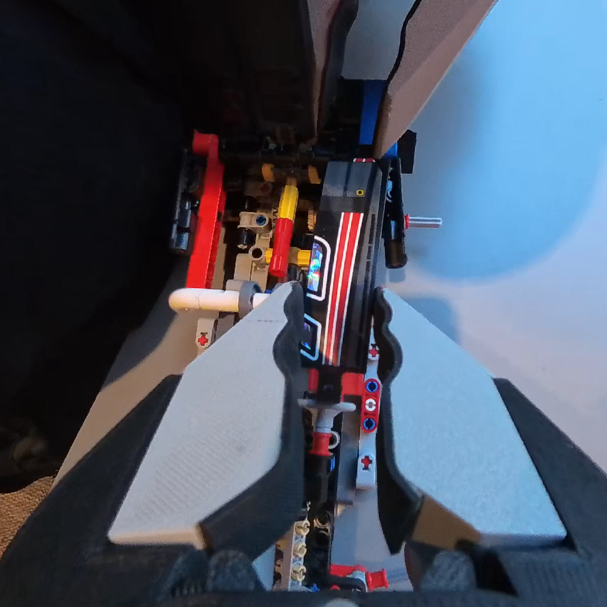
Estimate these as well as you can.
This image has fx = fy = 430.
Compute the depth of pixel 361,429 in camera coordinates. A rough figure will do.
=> I'd estimate 17 cm.
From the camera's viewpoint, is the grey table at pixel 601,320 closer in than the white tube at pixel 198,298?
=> no
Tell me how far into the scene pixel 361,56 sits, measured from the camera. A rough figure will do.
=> It's about 25 cm away.
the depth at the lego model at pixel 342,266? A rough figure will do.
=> 15 cm, roughly.
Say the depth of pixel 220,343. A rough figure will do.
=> That's 11 cm.
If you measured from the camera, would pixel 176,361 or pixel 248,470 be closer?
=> The closer one is pixel 248,470.
